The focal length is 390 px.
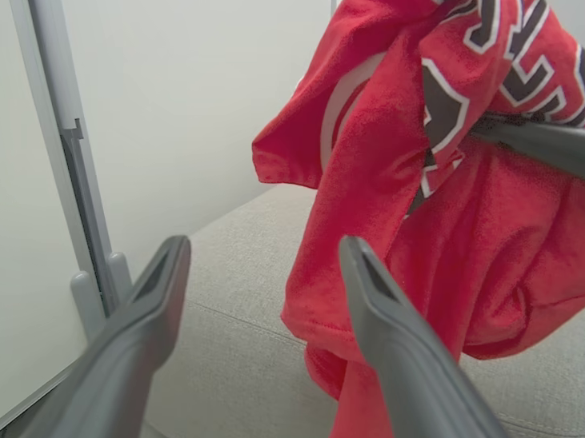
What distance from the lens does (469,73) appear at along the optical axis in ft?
0.487

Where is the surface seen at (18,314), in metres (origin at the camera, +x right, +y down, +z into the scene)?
(-0.436, 0.153, 0.599)

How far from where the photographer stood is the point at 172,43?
0.781 m

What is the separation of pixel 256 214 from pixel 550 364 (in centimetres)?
41.2

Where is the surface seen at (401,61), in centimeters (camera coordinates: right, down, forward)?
(4.5, -6.5, 16.4)

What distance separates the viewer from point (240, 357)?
0.402 meters

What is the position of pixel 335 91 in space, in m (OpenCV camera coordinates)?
(0.021, -0.061, 0.188)

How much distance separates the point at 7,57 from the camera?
0.524 meters

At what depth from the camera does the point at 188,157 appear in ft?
2.917

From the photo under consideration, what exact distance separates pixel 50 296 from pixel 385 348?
71.9 centimetres

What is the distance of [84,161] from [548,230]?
2.247 ft

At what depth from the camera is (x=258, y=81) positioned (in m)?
1.075

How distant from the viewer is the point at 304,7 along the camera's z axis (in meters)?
1.205

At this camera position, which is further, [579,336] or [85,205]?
[85,205]

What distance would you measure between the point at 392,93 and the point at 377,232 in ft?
0.201

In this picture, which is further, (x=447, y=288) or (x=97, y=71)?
(x=97, y=71)

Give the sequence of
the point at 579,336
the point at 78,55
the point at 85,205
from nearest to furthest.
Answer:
the point at 579,336 < the point at 78,55 < the point at 85,205

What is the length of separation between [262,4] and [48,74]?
2.037ft

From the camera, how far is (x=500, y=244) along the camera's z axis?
0.188 meters

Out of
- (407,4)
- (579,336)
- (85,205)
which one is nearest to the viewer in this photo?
(407,4)

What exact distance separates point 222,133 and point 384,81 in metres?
0.856

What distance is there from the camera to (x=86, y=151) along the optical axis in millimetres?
661

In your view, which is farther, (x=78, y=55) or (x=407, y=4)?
(x=78, y=55)
